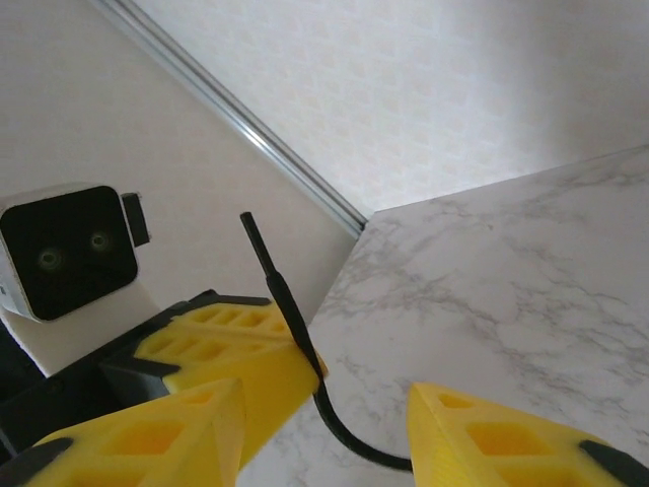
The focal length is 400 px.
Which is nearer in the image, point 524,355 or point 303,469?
point 524,355

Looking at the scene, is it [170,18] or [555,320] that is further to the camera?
[170,18]

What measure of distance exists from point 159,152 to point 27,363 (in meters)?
0.610

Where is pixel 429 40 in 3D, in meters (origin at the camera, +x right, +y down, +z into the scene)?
(0.124, -0.243, 0.466)

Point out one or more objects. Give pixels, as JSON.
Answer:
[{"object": "lace", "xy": [286, 294]}]

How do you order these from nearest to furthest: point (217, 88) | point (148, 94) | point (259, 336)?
point (259, 336)
point (148, 94)
point (217, 88)

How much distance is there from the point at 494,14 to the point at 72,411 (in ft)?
1.572

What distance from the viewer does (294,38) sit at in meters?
0.570

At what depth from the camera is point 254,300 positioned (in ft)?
0.504

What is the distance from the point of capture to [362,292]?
0.697m

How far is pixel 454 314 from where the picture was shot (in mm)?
500

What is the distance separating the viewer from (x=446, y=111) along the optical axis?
0.541 m

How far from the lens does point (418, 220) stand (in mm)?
708

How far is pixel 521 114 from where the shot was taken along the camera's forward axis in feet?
1.599

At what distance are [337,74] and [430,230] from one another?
28.5 cm

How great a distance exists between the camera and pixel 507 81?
0.462 m

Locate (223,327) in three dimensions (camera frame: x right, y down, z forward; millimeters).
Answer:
(-35, 28, 137)

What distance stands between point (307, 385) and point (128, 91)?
0.752 m
